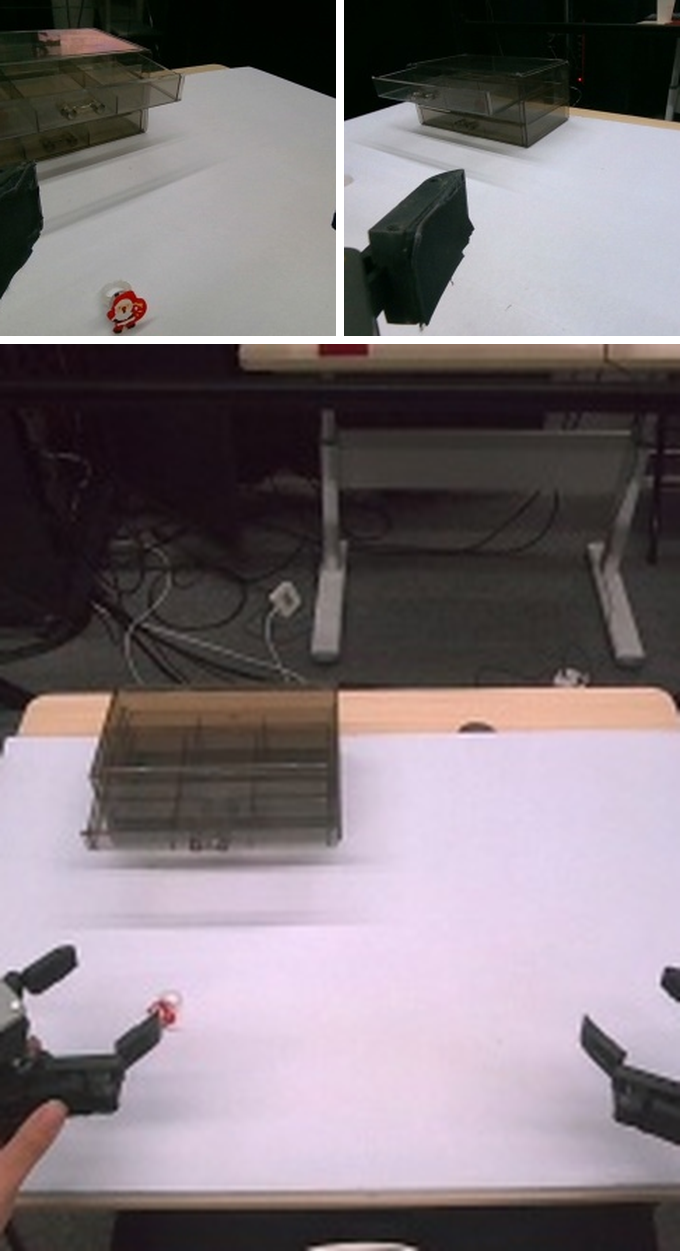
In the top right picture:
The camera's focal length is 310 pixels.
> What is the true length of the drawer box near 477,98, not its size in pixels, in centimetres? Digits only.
29.0
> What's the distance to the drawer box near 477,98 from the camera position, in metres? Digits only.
0.366
